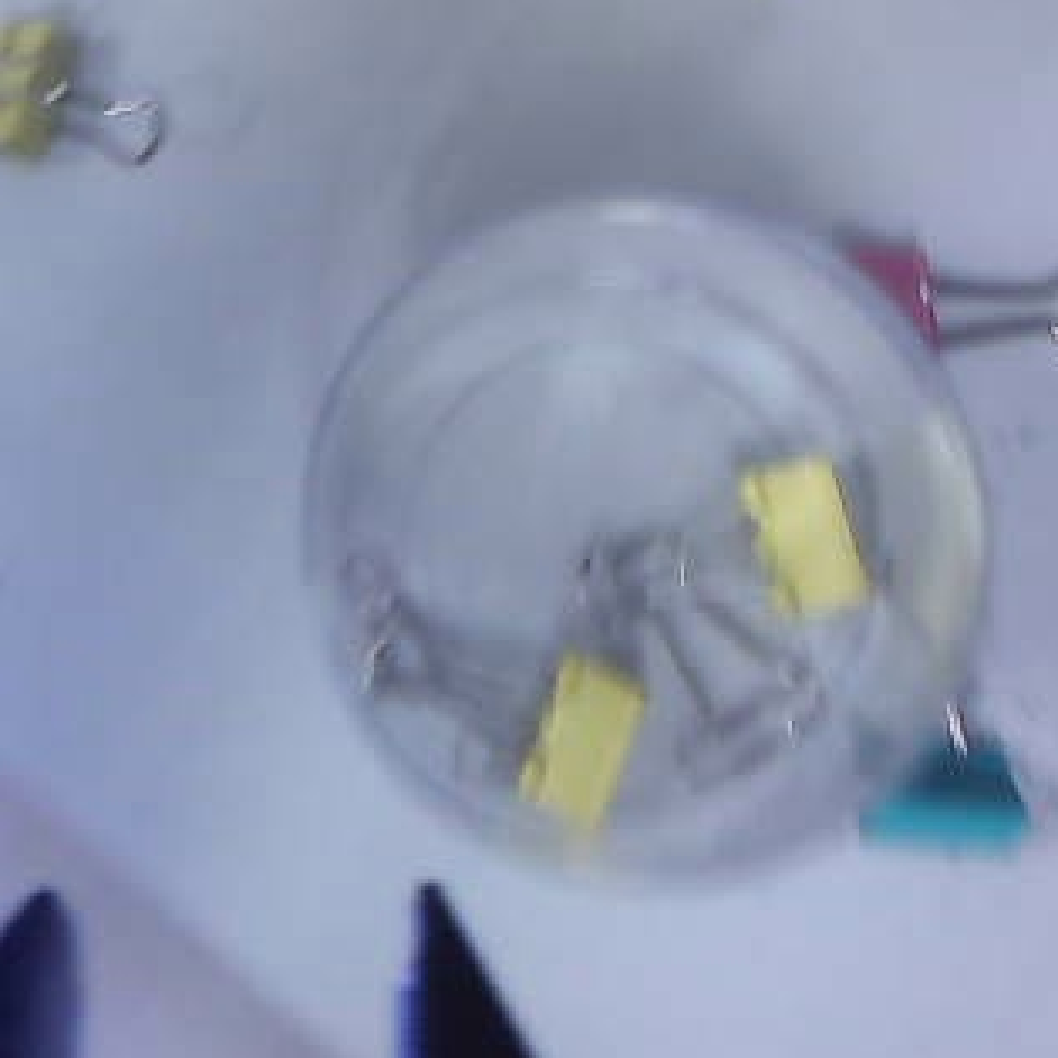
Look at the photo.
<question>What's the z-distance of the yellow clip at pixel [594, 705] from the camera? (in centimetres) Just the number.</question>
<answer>27</answer>
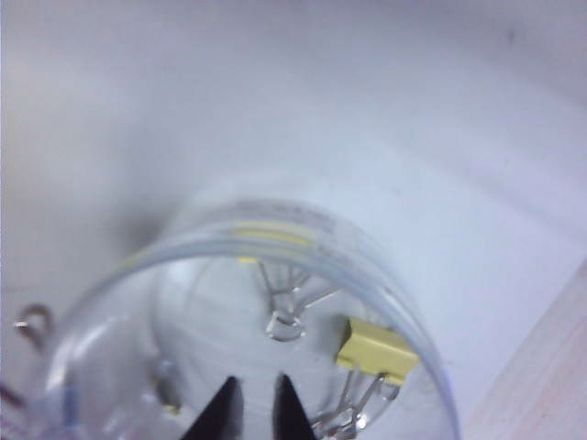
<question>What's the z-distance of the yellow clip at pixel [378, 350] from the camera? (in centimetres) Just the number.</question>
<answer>15</answer>
